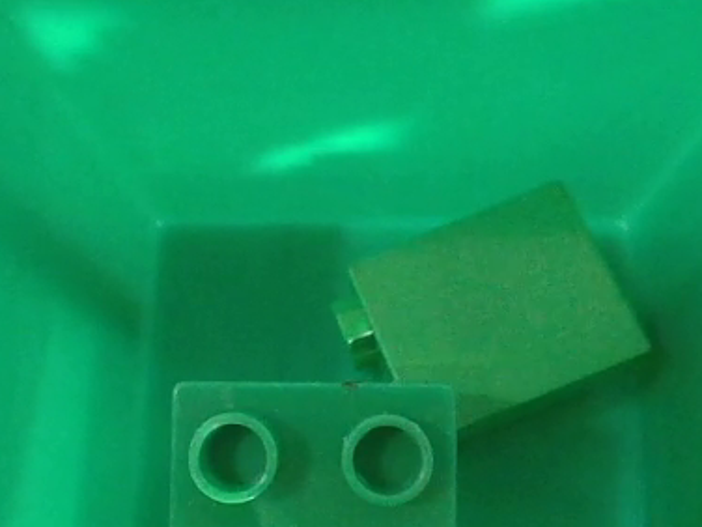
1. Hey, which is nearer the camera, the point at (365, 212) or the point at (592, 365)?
the point at (592, 365)
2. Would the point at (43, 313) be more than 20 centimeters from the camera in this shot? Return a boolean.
false
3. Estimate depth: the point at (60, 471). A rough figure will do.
11 centimeters
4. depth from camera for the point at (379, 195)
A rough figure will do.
14 centimeters
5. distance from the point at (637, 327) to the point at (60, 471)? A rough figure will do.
9 centimeters
